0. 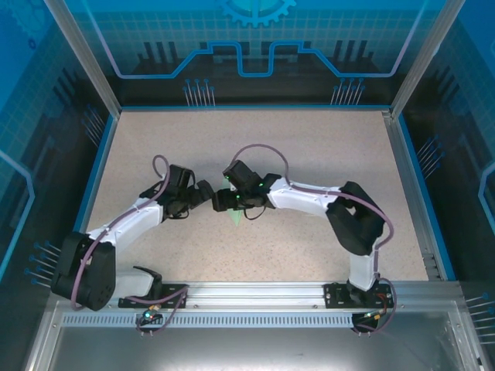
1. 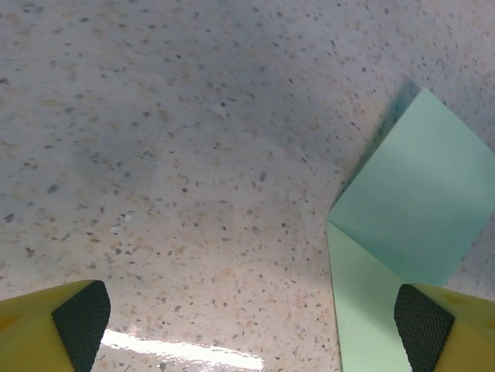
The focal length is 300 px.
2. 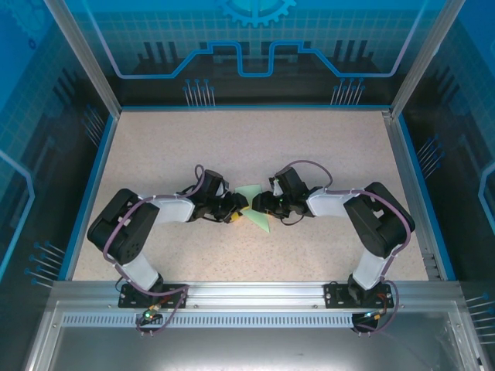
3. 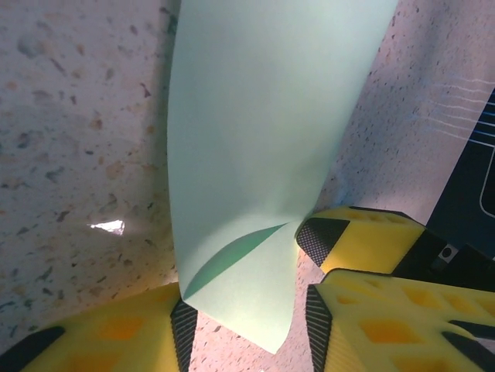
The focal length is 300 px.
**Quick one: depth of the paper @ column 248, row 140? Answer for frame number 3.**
9.3 centimeters.

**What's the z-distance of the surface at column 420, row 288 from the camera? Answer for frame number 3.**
9.7 centimeters.

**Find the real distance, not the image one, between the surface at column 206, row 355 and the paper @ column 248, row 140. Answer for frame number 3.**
10.2 centimeters.

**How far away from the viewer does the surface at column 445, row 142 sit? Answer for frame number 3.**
36.8 centimeters.

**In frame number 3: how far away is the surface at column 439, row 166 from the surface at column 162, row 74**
43.9 centimeters.

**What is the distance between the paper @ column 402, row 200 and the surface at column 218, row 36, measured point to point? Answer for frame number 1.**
15.0 centimeters.

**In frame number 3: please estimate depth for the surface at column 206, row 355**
13.5 centimeters.

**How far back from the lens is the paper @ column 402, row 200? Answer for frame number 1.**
19.5 centimeters.

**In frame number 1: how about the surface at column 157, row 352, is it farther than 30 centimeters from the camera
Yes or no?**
No.

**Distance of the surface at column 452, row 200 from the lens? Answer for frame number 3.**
59.1 centimeters.

